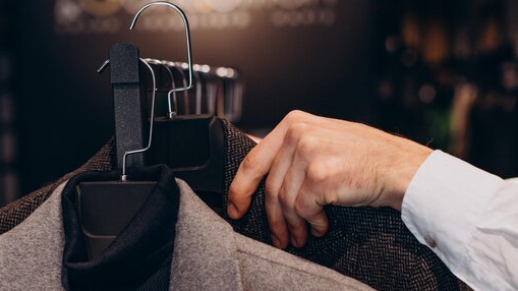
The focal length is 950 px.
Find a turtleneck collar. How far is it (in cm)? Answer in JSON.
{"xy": [123, 264], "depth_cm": 75.6}
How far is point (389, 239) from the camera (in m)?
0.761
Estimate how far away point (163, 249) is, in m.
0.787
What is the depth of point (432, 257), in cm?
75.5
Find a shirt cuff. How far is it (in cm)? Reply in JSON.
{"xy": [447, 204], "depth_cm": 73.3}
